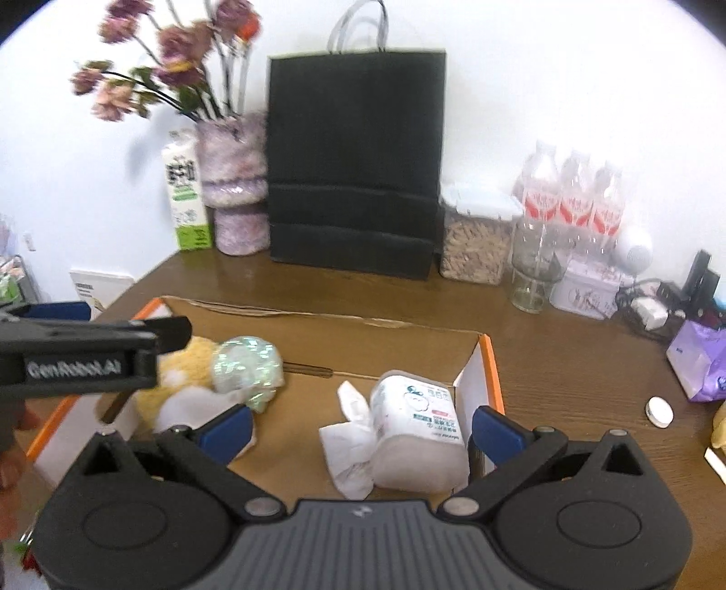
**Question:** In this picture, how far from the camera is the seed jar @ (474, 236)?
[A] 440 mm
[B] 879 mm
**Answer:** A

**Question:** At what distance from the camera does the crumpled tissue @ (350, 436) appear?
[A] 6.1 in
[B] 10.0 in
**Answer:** B

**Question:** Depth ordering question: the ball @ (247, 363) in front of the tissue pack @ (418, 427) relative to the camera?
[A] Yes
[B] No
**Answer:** B

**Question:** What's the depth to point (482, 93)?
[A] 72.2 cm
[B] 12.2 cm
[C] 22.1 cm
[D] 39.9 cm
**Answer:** D

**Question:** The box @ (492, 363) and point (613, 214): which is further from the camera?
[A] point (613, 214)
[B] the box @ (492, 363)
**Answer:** A

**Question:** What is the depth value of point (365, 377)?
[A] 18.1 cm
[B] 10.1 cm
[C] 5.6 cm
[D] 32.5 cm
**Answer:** D

